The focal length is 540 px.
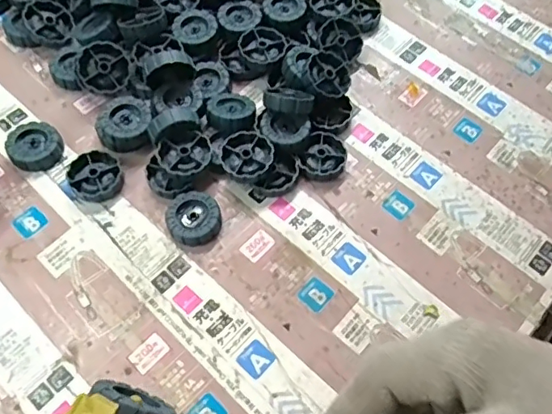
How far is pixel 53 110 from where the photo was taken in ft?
1.476

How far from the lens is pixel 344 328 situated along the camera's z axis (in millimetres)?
363

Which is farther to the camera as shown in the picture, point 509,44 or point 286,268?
point 509,44

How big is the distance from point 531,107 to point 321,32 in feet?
0.621

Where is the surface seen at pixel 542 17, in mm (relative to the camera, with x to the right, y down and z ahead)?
(249, -177, 486)

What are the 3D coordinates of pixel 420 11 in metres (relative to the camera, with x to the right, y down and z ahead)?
(0.135, -0.183, 0.495)

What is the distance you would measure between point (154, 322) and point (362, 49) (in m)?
0.288

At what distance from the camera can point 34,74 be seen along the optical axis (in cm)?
46.5

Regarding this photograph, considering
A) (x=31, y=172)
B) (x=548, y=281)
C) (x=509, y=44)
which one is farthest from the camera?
(x=509, y=44)

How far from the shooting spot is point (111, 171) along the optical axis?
1.346 ft

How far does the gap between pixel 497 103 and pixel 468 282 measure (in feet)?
0.544

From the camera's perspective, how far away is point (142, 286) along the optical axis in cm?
37.9

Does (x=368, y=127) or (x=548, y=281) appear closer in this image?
(x=548, y=281)

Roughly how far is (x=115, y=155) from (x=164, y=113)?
0.055 m

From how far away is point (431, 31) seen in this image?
1.603 feet

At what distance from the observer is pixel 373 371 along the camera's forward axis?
25.8cm

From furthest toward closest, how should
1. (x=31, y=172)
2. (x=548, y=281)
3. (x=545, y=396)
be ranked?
(x=31, y=172) → (x=548, y=281) → (x=545, y=396)

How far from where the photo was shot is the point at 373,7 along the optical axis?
48.9 cm

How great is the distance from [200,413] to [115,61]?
275 mm

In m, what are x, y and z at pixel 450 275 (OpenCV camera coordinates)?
(0.125, 0.049, 0.379)

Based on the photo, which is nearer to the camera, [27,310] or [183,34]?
[27,310]

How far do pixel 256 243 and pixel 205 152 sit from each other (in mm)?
78

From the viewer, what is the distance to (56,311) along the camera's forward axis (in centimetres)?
37.4
